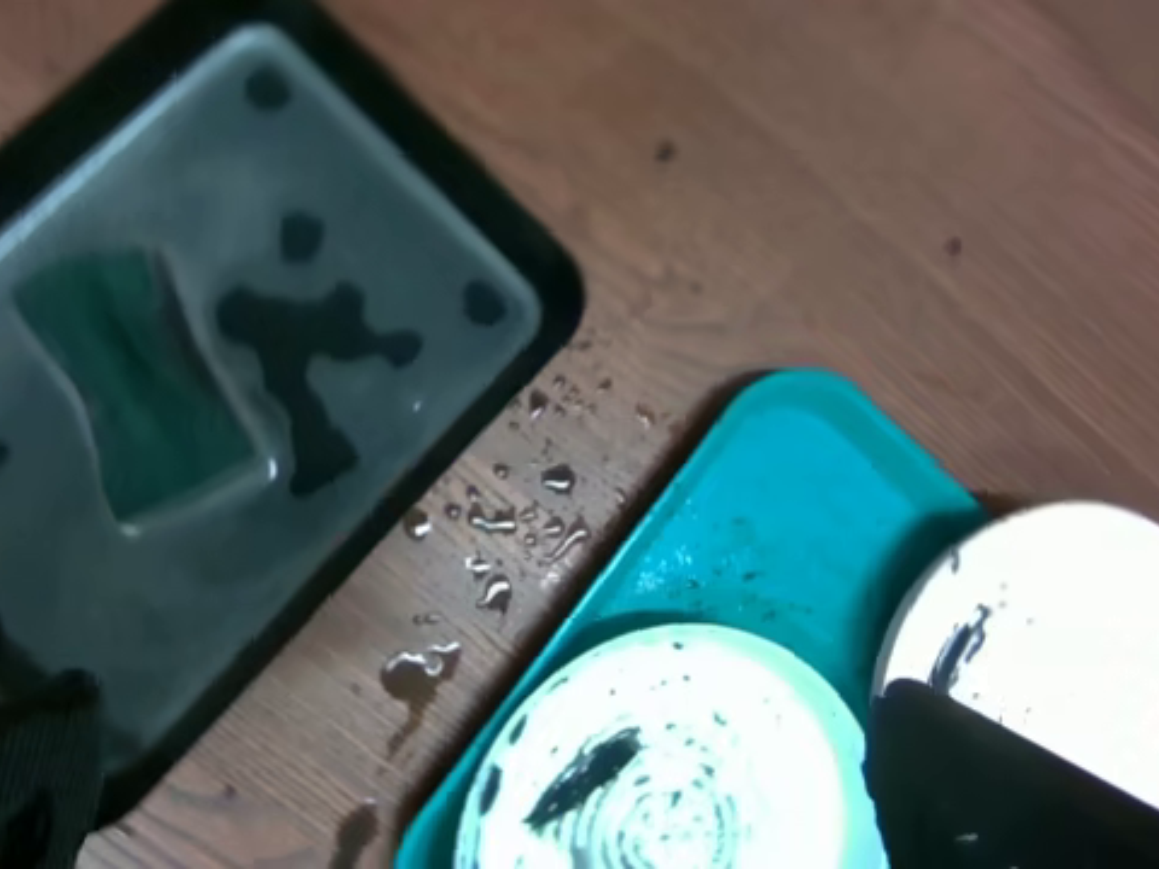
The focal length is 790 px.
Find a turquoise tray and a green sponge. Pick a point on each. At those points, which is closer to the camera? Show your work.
Turquoise tray: pixel (776, 483), depth: about 35.4 cm
Green sponge: pixel (143, 385), depth: about 29.6 cm
Comparison: 29.6 < 35.4
Closer to the camera: green sponge
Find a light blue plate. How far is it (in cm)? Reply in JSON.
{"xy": [667, 749], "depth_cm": 33.3}
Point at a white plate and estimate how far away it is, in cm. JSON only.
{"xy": [1080, 631], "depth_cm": 36.6}
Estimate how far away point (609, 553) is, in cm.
33.9
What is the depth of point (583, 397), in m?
0.340
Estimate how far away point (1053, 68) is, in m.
0.409
